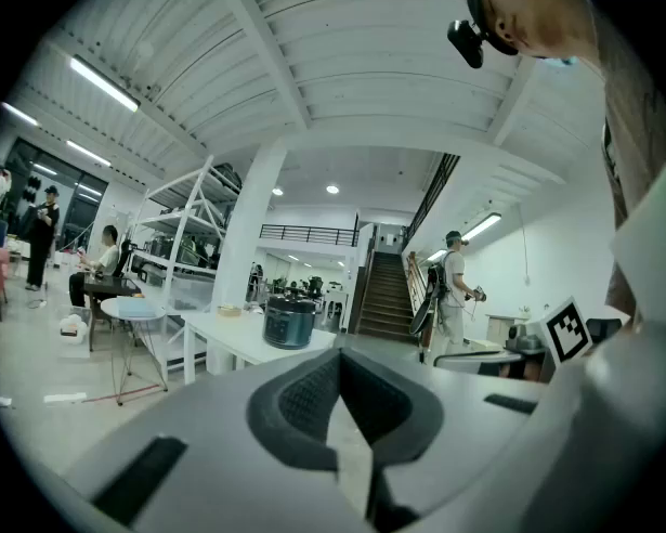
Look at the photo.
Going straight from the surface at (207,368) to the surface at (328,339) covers 1.381 meters.
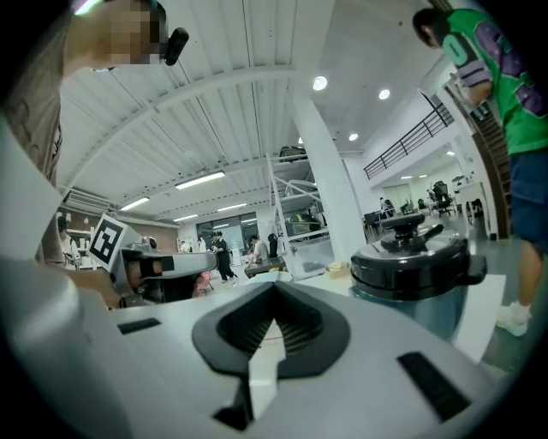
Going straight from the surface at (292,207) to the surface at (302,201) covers 0.286 meters.
